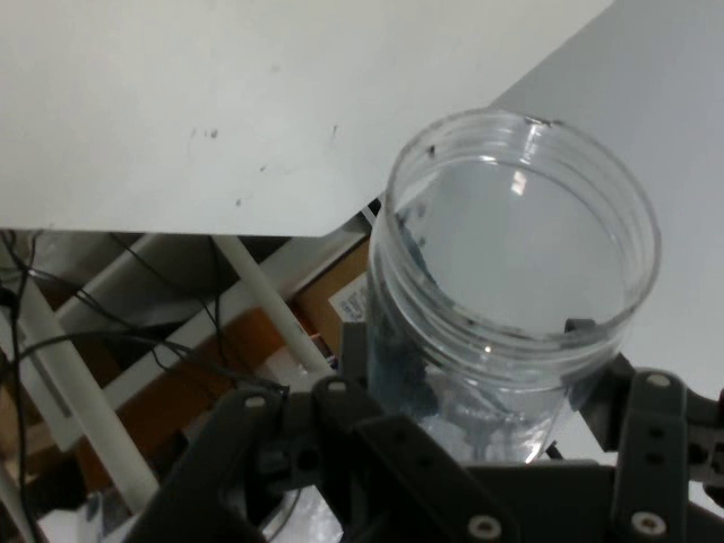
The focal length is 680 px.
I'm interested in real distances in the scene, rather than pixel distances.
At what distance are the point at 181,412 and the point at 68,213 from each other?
0.977m

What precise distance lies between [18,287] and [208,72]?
43.7 cm

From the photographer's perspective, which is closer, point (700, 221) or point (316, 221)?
point (316, 221)

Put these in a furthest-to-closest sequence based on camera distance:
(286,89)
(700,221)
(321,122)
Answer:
(700,221)
(321,122)
(286,89)

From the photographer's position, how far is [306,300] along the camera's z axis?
4.771 feet

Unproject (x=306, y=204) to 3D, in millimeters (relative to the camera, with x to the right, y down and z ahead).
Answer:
(-58, -68, 692)

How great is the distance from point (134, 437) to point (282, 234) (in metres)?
0.825

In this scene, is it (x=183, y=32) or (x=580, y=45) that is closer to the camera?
(x=183, y=32)

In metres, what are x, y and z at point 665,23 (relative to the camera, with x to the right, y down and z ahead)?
(0.430, -0.352, 0.981)

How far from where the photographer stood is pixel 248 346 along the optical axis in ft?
4.306

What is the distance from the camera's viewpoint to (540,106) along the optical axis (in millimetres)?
1081

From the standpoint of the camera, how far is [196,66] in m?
0.377

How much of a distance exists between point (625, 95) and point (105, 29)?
0.882 metres

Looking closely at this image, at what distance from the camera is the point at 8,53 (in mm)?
289

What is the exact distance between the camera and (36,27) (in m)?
0.287

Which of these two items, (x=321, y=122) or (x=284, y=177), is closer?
(x=321, y=122)

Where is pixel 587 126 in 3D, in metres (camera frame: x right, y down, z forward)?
(0.342, -0.221, 1.048)

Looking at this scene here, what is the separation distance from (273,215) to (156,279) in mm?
959

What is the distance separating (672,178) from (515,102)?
0.867ft

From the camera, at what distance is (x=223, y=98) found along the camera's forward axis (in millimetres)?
424

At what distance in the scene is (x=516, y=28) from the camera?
62.9cm

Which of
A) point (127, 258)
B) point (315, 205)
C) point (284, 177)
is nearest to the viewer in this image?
point (284, 177)

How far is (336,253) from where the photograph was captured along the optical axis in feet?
4.479
